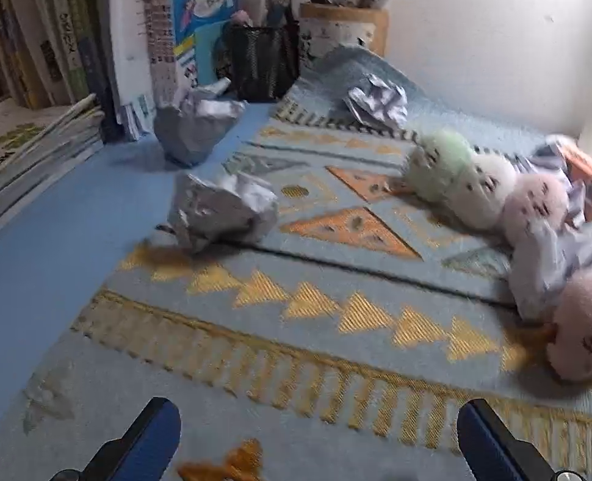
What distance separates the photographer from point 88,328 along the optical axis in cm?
16.8

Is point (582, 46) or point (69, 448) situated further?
point (582, 46)

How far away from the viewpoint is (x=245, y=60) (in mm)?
399

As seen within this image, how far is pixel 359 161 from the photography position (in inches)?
11.50

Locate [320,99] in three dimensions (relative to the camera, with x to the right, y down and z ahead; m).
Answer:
(0.023, -0.147, 0.369)

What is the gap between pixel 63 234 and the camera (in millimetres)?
236

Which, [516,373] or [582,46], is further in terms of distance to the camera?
[582,46]

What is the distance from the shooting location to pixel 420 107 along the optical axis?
1.279 feet

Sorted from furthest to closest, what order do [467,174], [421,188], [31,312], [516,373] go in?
1. [421,188]
2. [467,174]
3. [31,312]
4. [516,373]

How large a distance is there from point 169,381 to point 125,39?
12.28 inches

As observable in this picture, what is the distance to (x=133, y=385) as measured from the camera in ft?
0.472

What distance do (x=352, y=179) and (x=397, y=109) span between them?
11.6 cm

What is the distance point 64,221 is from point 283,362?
8.18 inches

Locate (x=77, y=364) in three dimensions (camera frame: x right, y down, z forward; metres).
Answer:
(-0.107, 0.055, 0.151)

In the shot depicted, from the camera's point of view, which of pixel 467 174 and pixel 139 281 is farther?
pixel 467 174

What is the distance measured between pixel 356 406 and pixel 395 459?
2.7 cm

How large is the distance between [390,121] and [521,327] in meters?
0.231

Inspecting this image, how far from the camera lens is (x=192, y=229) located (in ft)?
0.623

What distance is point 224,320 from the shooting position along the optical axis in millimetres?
171

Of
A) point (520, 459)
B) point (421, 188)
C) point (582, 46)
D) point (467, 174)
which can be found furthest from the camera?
point (582, 46)

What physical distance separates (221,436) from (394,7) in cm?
44.1

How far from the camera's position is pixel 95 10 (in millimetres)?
267

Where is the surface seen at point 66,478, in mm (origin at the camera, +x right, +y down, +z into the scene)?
(-53, 51, 60)
